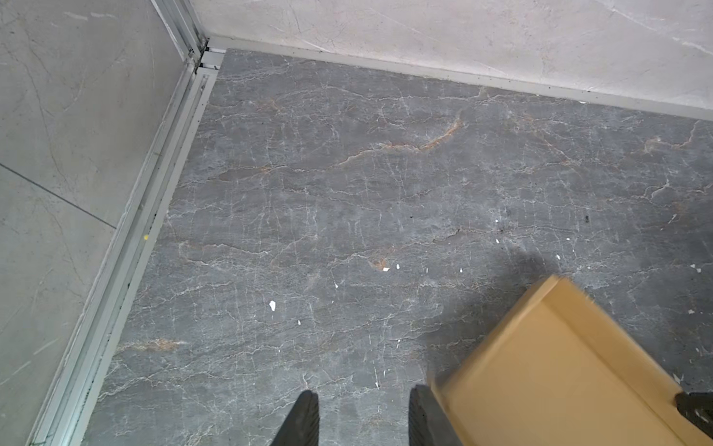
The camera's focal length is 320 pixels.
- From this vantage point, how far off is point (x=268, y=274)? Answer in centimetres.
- 36.5 centimetres.
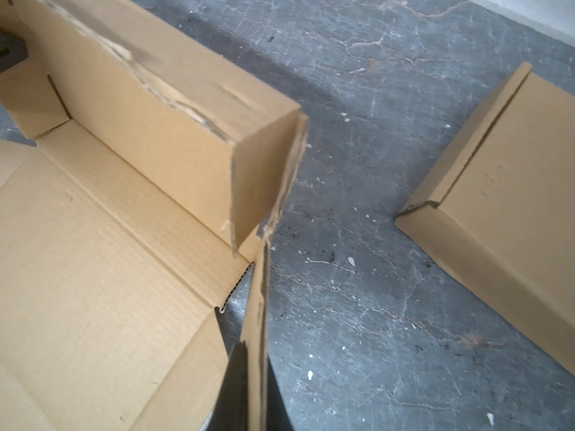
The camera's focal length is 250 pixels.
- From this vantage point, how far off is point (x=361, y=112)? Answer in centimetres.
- 29.2 centimetres.
